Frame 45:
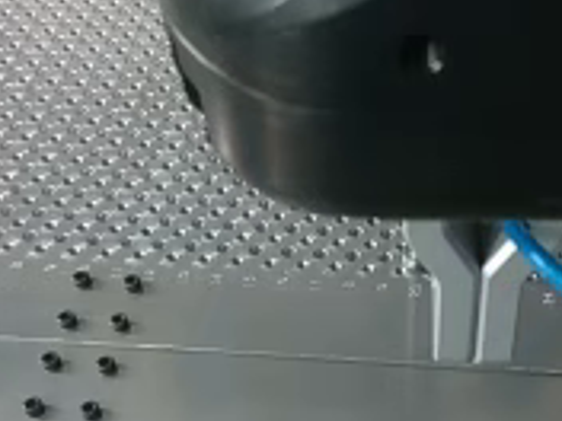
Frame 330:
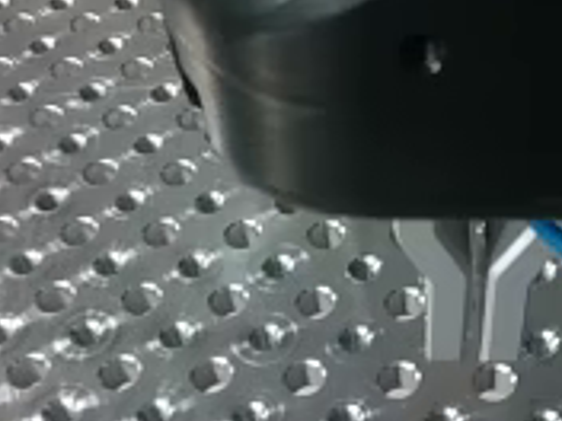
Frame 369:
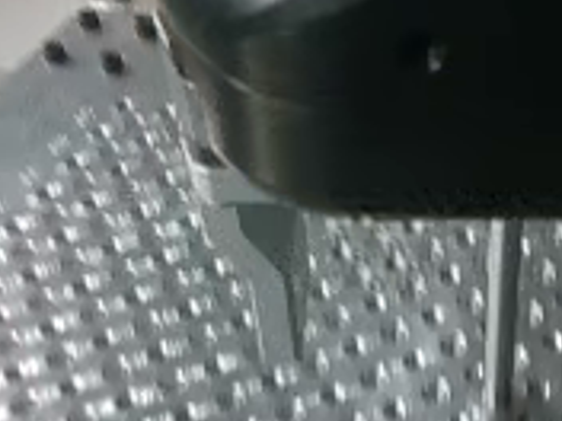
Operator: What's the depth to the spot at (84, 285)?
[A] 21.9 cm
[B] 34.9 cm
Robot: [B]
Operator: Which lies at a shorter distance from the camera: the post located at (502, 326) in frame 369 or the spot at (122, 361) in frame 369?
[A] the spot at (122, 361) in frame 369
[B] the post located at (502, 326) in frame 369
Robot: [B]
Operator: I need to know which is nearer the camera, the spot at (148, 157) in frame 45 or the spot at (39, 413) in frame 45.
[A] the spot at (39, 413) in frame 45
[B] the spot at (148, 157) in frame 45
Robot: [A]
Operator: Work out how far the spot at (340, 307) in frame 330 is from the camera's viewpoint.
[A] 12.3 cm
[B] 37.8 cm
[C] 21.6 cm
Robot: [C]
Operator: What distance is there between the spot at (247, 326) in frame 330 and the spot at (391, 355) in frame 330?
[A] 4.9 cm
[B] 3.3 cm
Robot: [B]
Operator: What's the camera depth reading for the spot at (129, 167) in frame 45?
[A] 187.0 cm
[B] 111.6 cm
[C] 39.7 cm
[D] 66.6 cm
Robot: [D]
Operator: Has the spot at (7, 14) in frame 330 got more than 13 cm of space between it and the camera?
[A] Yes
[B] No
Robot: [A]
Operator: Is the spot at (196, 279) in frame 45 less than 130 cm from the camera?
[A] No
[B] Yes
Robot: [B]
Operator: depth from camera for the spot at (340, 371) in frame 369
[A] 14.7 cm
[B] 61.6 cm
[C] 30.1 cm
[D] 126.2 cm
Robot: [C]
